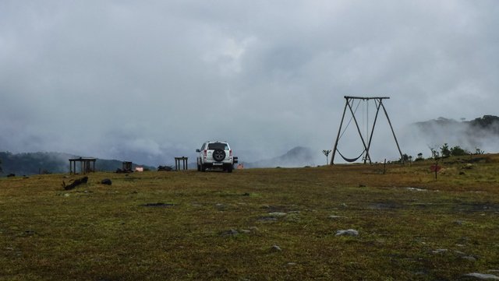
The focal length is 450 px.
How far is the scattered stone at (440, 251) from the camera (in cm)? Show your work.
Edges: (431, 251), (447, 250)
True span: about 26.1 cm
Span in the image = sqrt((447 - 431)^2 + (251 - 250)^2) = 16 px
Depth = focal length * true span / span in the image = 450 * 26.1 / 16 = 734.1 cm
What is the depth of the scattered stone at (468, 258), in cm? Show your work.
Edges: (460, 257), (476, 260)
True span: about 23.9 cm
Span in the image = sqrt((476 - 460)^2 + (260 - 257)^2) = 16 px
Depth = focal length * true span / span in the image = 450 * 23.9 / 16 = 672.2 cm
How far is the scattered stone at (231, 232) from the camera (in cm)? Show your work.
Edges: (220, 233), (239, 232)
True span: about 36.3 cm
Span in the image = sqrt((239 - 220)^2 + (233 - 232)^2) = 19 px
Depth = focal length * true span / span in the image = 450 * 36.3 / 19 = 859.7 cm
